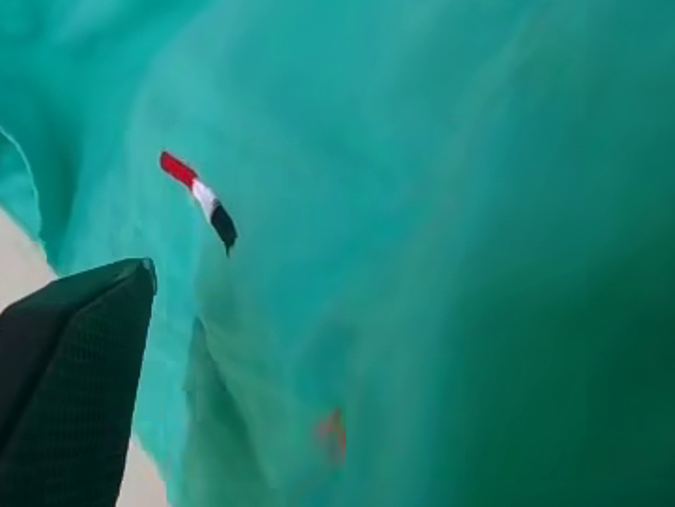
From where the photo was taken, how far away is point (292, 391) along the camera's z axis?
0.093 metres

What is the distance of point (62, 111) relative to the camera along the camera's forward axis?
0.663 feet

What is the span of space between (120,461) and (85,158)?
0.125 metres

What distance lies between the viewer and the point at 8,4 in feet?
0.676

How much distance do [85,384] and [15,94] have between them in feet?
0.494

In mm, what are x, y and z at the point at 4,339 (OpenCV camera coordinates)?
(-33, 9, 74)

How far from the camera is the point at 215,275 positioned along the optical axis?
112 mm

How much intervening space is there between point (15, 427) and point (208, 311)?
0.161 feet

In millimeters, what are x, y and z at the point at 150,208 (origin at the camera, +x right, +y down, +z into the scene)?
(-37, -9, 145)

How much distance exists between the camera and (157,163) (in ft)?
0.467

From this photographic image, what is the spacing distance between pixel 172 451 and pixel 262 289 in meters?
0.035

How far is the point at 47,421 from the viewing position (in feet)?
0.227

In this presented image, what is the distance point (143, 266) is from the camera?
94 millimetres

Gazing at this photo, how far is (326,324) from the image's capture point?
90 mm

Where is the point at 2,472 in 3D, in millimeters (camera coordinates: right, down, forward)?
(-28, 18, 62)

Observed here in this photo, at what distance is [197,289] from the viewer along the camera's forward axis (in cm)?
11.7
